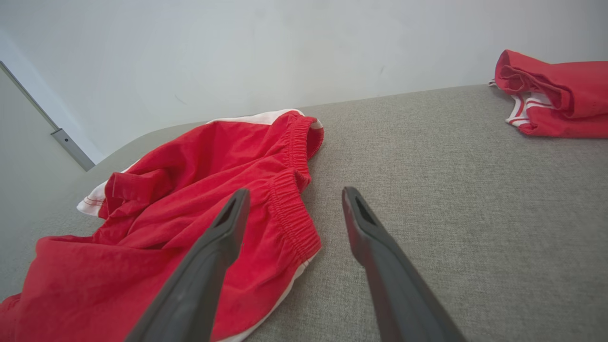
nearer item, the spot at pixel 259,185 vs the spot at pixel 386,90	The spot at pixel 259,185
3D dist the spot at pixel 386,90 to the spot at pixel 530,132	34.2 cm
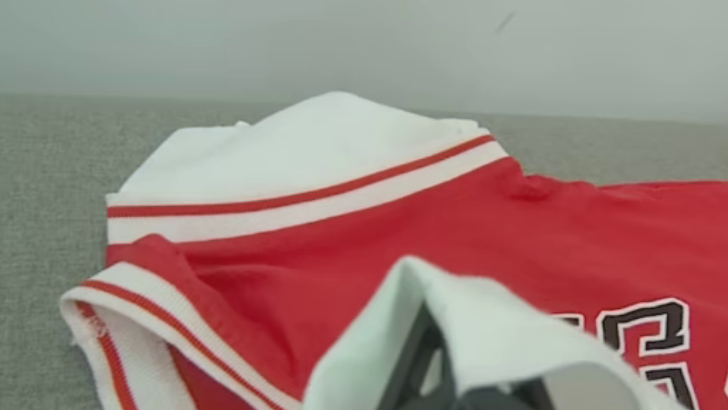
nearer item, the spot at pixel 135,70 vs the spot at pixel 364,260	The spot at pixel 364,260
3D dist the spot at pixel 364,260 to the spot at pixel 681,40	47.2 cm
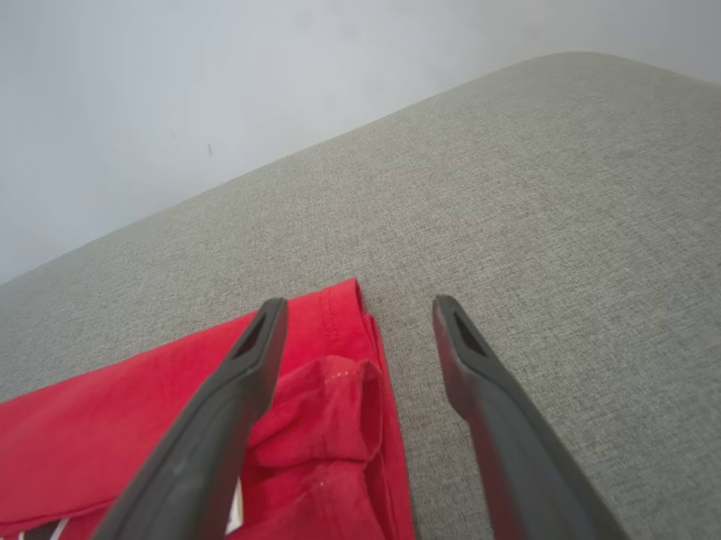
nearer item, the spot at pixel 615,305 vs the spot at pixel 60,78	The spot at pixel 615,305
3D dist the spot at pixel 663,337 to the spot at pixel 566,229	6.5 cm
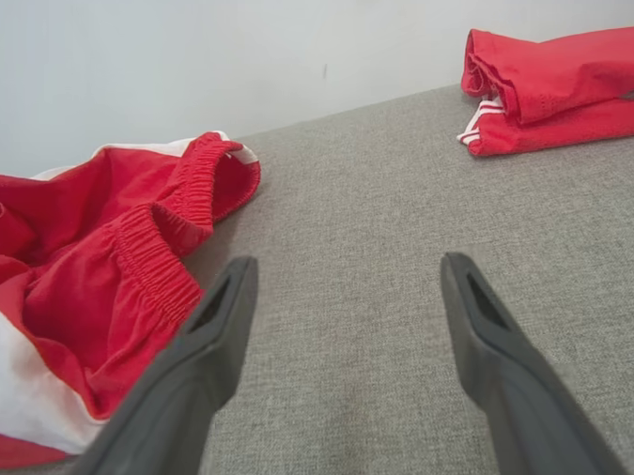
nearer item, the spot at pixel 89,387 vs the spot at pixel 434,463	The spot at pixel 434,463
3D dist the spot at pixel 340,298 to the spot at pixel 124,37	49.7 cm
